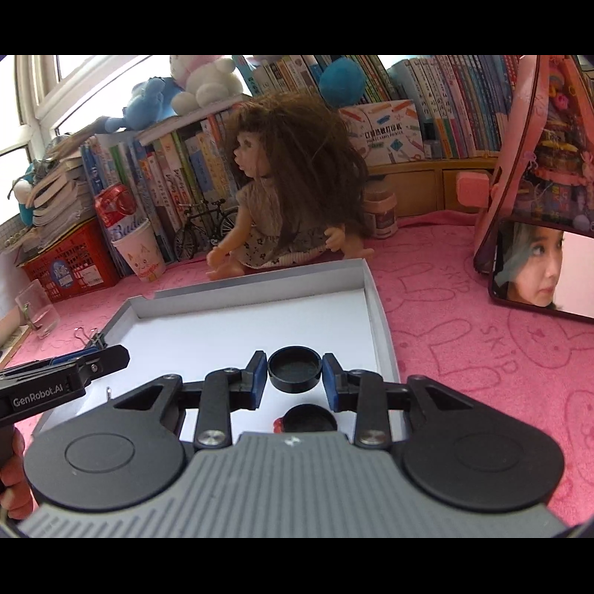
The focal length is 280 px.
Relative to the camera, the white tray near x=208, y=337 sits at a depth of 26.6 centimetres.
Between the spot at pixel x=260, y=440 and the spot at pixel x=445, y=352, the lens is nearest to the spot at pixel x=260, y=440.
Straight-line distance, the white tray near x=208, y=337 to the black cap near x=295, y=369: 14.4 centimetres.
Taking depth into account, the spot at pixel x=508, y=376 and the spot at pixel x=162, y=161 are 55.5 centimetres apart.
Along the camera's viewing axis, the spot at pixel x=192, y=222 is 45.8 centimetres out.
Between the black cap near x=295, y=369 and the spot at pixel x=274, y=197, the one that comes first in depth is the black cap near x=295, y=369.
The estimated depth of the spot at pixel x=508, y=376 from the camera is 14.6 centimetres.
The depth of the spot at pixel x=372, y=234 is 35.8 centimetres.
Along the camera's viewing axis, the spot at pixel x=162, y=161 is 41.5 centimetres out.
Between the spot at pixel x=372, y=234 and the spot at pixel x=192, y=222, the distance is 30.6 centimetres.
